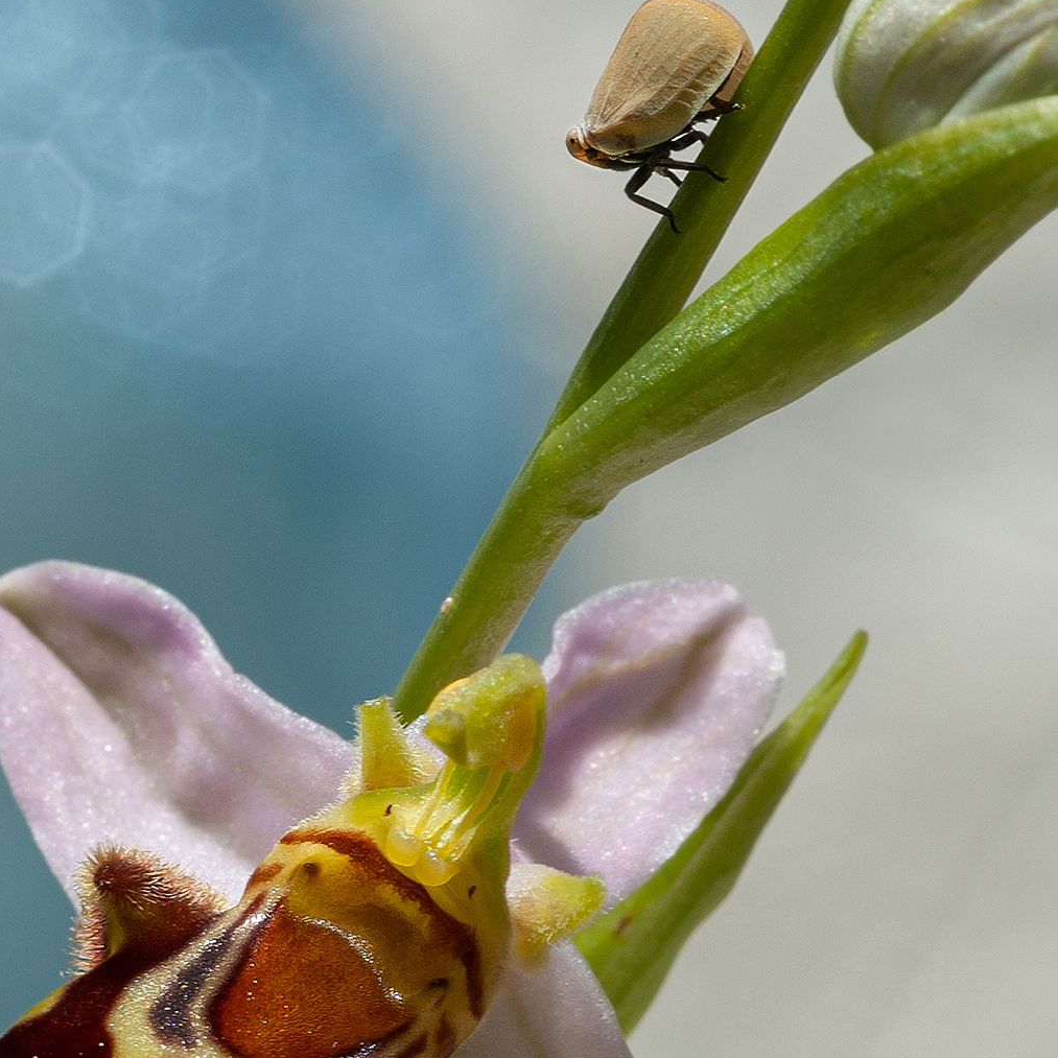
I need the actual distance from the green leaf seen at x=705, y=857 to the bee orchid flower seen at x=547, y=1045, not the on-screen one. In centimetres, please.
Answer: 0.8 cm
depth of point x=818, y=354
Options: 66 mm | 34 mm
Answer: 66 mm
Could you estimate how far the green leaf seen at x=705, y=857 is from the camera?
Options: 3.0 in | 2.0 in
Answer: 3.0 in
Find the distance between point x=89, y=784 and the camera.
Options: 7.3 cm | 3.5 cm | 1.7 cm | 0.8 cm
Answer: 7.3 cm
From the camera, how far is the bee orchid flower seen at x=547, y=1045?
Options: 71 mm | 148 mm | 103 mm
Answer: 71 mm
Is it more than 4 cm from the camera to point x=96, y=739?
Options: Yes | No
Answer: Yes
